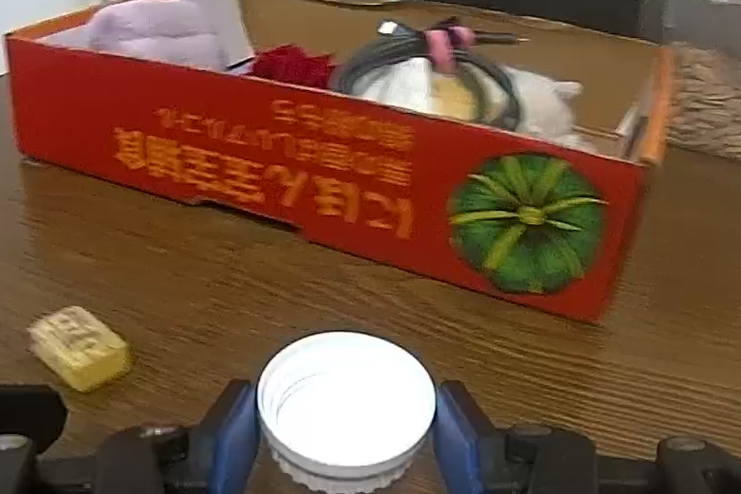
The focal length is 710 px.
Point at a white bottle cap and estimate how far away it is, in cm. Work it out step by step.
Location: (346, 401)
Edges: (263, 371), (417, 449)
Size in the image = sqrt((417 - 263)^2 + (449 - 371)^2) = 173 px
True size: about 3.6 cm
Distance = focal length * true size / size in the image = 710 * 3.6 / 173 = 14.8 cm
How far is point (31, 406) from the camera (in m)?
0.158
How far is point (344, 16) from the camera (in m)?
0.490
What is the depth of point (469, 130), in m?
0.246
